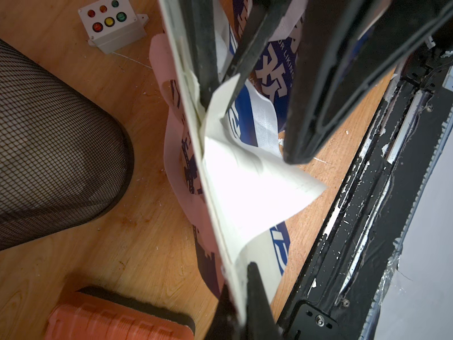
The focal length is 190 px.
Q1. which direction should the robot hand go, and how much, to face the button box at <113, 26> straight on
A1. 0.216 m to the left, 0.136 m up

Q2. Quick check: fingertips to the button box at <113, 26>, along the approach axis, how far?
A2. 0.314 m

